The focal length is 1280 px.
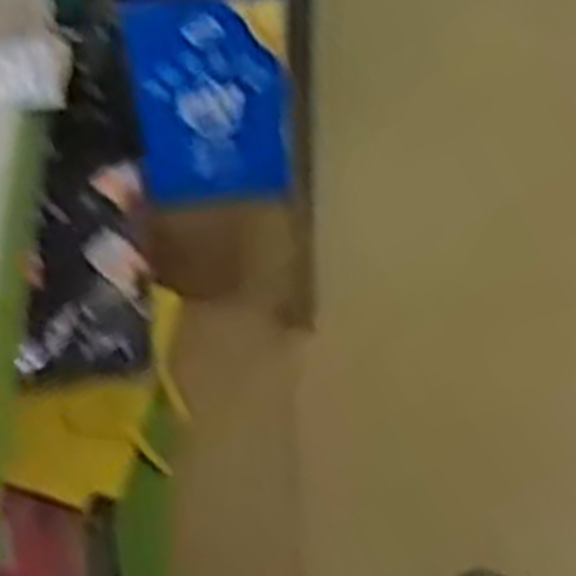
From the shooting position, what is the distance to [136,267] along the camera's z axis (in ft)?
3.731

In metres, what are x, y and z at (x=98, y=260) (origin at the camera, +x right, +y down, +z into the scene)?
(-0.166, -0.024, 1.116)

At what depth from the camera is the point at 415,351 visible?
6.664 ft

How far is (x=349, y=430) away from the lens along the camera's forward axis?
1908 mm

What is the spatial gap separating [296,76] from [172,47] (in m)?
0.112

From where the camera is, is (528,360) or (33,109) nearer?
(33,109)

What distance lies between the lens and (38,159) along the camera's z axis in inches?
37.38

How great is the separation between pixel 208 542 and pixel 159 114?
387mm

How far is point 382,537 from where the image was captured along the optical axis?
1859mm

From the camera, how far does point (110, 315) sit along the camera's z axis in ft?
3.658

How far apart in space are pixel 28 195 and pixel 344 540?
3.490 ft

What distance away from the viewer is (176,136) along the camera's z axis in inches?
45.07

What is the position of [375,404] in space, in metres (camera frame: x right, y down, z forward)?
(0.127, 0.172, 1.924)

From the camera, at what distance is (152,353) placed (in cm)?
114.4

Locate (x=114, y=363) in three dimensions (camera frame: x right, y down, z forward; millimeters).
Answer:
(-152, 66, 1119)

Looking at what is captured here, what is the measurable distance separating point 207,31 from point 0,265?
304mm

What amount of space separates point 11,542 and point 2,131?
337 mm

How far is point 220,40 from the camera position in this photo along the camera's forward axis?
1065 mm

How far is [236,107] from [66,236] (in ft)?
0.614
